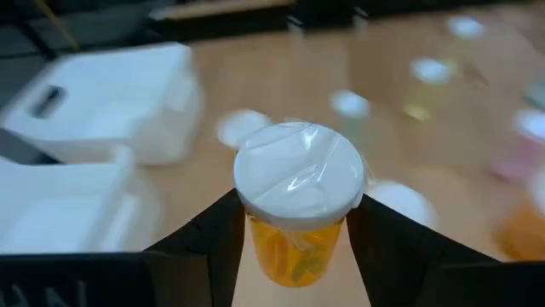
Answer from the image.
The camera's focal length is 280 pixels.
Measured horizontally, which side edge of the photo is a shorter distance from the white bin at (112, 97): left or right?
left
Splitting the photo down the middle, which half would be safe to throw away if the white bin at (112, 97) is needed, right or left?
right
